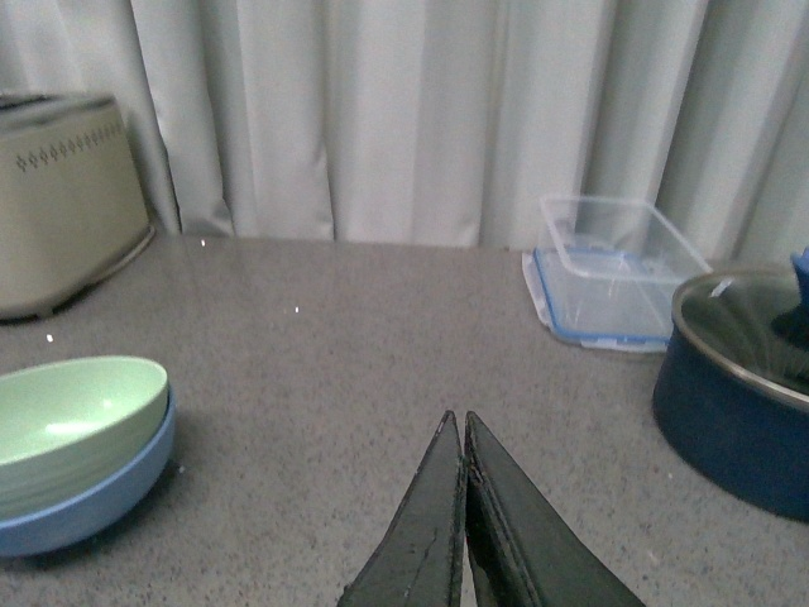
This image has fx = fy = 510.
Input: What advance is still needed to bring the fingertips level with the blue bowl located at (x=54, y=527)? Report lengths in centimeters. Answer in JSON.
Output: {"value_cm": 8.5}
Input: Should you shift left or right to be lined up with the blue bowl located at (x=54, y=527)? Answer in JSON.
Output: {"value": "left"}
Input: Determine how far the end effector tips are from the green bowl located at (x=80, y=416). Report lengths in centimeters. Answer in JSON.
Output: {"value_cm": 33.8}
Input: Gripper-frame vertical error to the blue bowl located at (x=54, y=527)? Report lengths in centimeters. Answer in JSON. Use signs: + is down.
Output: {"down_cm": 15.0}
